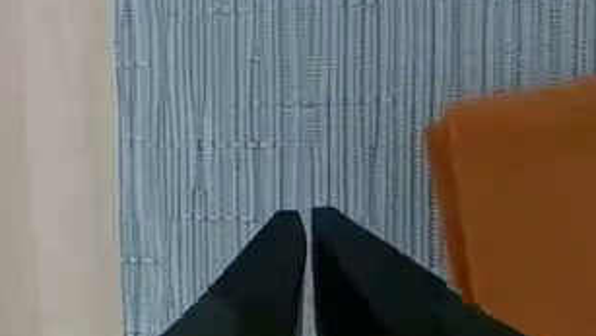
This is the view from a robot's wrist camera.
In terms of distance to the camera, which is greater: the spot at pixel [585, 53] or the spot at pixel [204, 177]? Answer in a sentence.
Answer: Between the spot at pixel [585, 53] and the spot at pixel [204, 177], the object deeper in the scene is the spot at pixel [204, 177].
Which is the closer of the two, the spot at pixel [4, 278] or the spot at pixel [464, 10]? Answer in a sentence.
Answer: Of the spot at pixel [464, 10] and the spot at pixel [4, 278], the one nearer the lens is the spot at pixel [464, 10].
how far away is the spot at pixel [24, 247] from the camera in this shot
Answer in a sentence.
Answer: The distance between the lens and the spot at pixel [24, 247] is 19.0 cm.
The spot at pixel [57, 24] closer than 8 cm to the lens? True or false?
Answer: false
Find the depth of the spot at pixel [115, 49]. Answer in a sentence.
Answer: From the viewpoint of this photo, the spot at pixel [115, 49] is 17.4 cm away.
